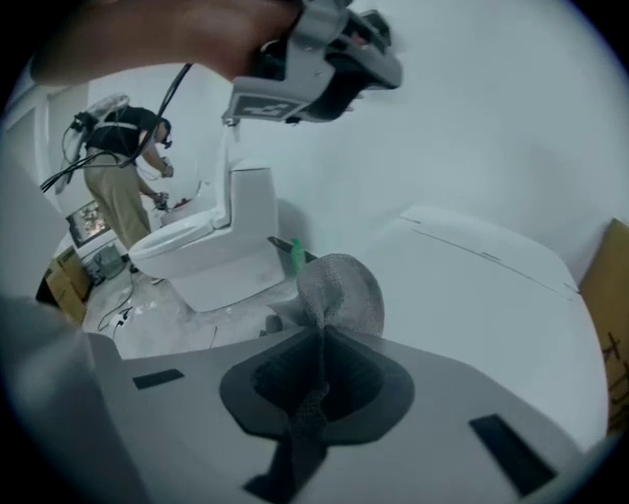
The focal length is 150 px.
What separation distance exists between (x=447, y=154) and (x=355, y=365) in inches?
21.31

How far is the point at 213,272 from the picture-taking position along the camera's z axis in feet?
2.267

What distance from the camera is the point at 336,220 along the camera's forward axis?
73.5 centimetres

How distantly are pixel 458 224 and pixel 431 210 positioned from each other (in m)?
0.088

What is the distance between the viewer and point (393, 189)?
478 mm

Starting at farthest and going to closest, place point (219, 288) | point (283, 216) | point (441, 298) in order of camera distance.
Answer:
point (283, 216) > point (219, 288) > point (441, 298)

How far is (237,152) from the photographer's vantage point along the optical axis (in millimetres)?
1194

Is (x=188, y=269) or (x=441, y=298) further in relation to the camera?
(x=188, y=269)

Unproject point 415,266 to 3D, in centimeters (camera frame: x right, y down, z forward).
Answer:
(13.3, 2.0, 18.3)

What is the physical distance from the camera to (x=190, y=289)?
26.55 inches

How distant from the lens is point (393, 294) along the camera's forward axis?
0.512ft

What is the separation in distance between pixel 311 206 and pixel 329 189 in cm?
16.9

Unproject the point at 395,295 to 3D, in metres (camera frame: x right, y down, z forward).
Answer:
(0.088, 0.047, 0.155)

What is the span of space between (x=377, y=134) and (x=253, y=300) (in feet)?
3.091

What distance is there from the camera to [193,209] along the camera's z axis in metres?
1.278

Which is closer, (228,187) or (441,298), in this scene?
(441,298)

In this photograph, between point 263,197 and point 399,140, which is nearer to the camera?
point 399,140

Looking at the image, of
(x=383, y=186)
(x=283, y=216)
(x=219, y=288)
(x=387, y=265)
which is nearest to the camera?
(x=387, y=265)

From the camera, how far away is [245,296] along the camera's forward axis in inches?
32.48

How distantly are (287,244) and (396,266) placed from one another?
101.0 cm

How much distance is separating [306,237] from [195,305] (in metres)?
0.757

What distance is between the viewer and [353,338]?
84 millimetres

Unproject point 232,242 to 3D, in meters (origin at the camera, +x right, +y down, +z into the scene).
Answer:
(-0.365, -0.040, 0.649)
